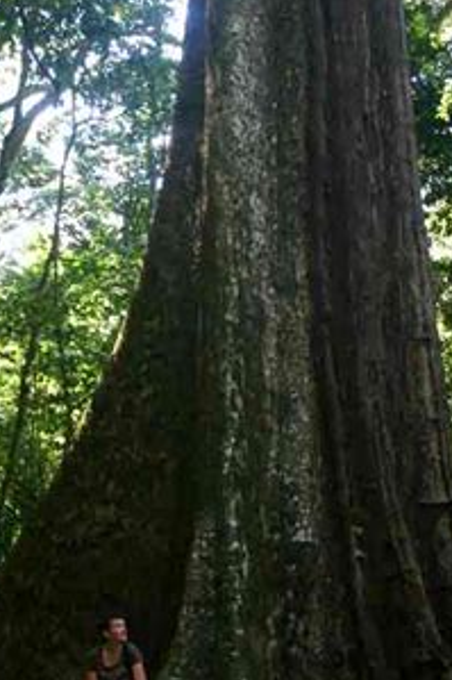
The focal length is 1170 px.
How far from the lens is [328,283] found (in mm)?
8017

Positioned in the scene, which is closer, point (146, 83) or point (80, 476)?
point (80, 476)

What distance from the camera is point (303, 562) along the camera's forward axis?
7.22m

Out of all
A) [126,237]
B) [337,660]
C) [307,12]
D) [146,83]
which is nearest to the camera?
[337,660]

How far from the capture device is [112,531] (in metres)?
7.77

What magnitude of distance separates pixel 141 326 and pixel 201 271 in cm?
65

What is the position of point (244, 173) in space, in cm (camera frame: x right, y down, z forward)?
(12, -112, 790)

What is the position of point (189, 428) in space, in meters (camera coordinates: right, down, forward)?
(-0.25, 0.59, 7.87)

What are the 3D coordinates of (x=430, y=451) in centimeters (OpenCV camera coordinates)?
(134, 73, 796)

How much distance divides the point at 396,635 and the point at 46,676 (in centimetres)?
222

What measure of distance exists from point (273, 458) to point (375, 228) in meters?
1.88

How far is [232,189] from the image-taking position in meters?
7.87

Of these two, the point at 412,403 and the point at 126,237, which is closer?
the point at 412,403

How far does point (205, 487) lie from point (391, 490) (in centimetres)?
121

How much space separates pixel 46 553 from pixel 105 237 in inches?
315

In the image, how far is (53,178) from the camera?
67.7 ft

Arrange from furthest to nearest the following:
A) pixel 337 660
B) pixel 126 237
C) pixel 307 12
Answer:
pixel 126 237, pixel 307 12, pixel 337 660

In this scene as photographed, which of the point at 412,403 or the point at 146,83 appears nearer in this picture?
the point at 412,403

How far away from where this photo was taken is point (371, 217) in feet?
26.9

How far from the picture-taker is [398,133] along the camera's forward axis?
8.64 meters

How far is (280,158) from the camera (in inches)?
317

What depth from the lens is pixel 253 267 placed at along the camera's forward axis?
7.73 meters

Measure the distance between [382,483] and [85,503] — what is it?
1.97 m
